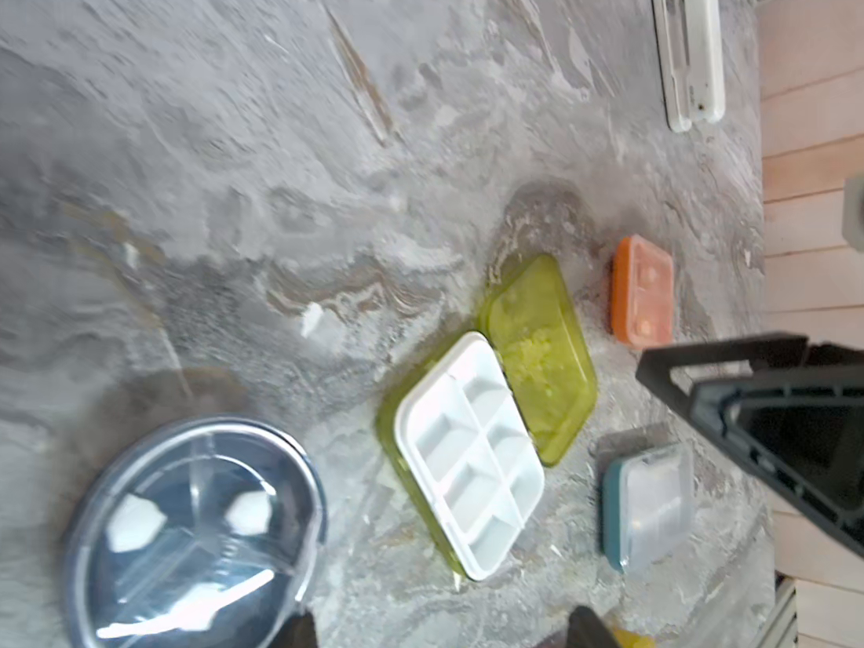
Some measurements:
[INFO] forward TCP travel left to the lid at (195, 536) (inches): 2
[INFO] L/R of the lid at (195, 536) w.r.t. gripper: left
